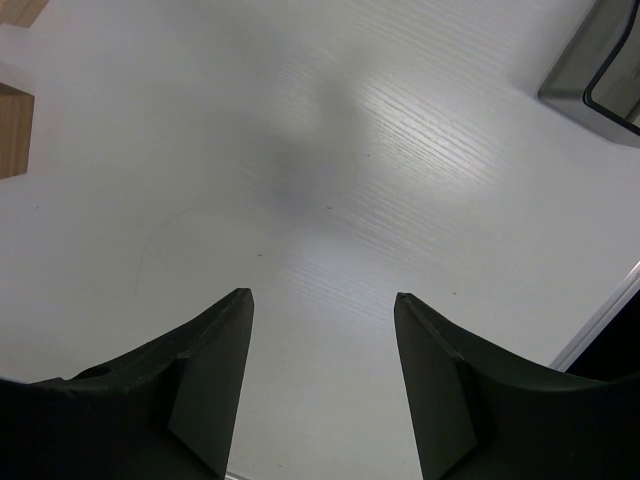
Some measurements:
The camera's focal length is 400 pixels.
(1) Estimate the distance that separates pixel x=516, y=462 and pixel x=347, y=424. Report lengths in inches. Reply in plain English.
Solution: Roughly 13.6 inches.
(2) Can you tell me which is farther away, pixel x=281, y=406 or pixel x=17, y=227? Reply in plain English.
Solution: Pixel x=281, y=406 is farther.
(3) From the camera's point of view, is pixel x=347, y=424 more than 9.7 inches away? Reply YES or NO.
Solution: YES
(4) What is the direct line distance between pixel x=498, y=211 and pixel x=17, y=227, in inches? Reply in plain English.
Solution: That's roughly 14.9 inches.
